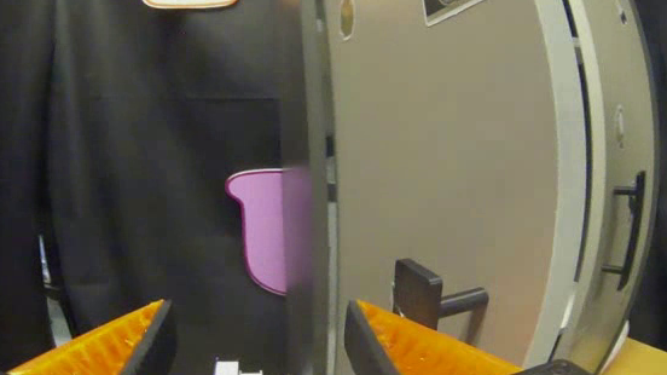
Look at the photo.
<question>I want the one farther from the camera, the surface at (314, 344) or the surface at (184, 108).</question>
<answer>The surface at (184, 108) is the more distant one.</answer>
<question>Please give distance of the surface at (268, 159) from the surface at (373, 202). Answer in centimetres.</question>
<answer>~43.9 centimetres</answer>
<question>Let me know the depth of the surface at (268, 159). Answer in centimetres.</question>
<answer>Approximately 67.0 centimetres.</answer>
<question>Depth comparison between the surface at (389, 207) and the surface at (315, 348): which is farther?</question>
<answer>The more distant is the surface at (315, 348).</answer>
<question>Tell me the distance from the viewpoint to the surface at (373, 202). Answer in centimetres.</question>
<answer>About 25.9 centimetres.</answer>
<question>The surface at (341, 259) — depth? Answer in centimetres.</question>
<answer>33.3 centimetres.</answer>
